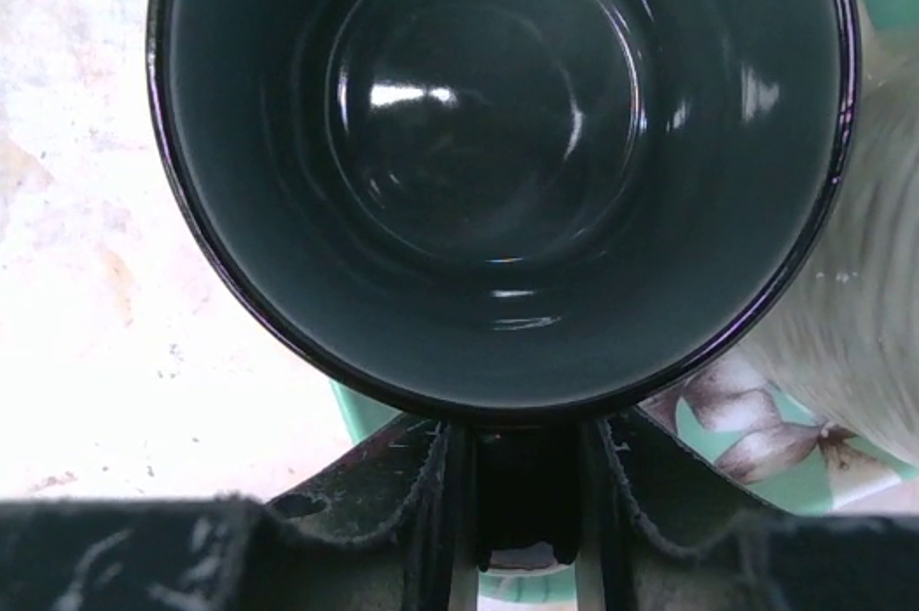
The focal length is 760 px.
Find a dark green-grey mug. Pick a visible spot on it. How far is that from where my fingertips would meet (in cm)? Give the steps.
Where the fingertips would meet: pixel (530, 360), depth: about 14.9 cm
Dark green-grey mug: pixel (505, 34), depth: about 12.6 cm
Forward = object depth - fingertip depth = 12.6 - 14.9 = -2.3 cm
Right of the fingertips: about -0.4 cm
Down from the fingertips: about -5.8 cm
Straight-line distance = sqrt(forward^2 + right^2 + down^2) = sqrt((-2.3)^2 + (-0.4)^2 + (-5.8)^2) = 6.3 cm
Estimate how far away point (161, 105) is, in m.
0.09
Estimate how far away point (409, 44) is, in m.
0.12
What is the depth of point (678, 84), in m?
0.12
